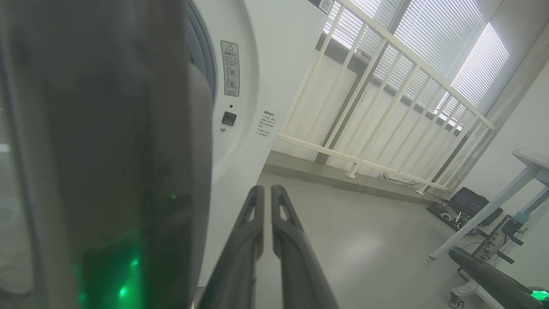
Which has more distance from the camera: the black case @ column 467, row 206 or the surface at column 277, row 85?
The black case @ column 467, row 206

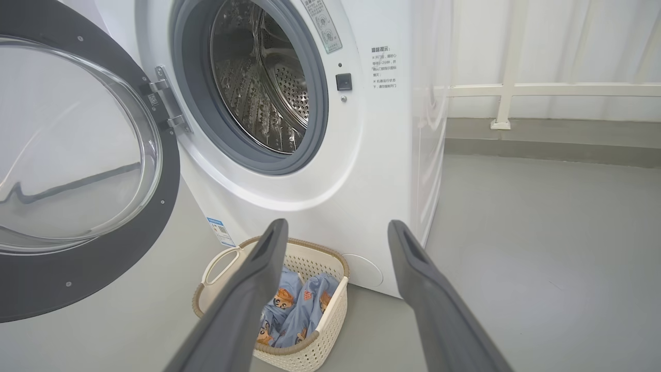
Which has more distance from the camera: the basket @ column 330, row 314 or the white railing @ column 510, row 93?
The white railing

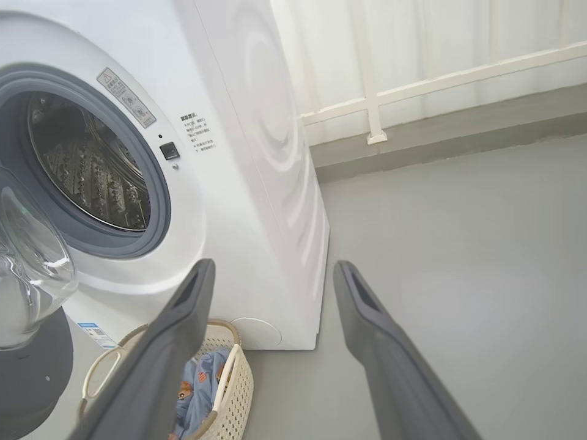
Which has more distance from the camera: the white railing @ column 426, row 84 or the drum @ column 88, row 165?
The white railing

